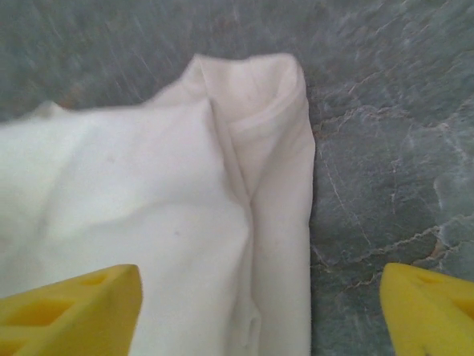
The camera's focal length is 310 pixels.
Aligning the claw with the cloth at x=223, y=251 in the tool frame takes 0.7 inches left and 1.1 inches down.
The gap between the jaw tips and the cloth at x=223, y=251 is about 2.1 inches.
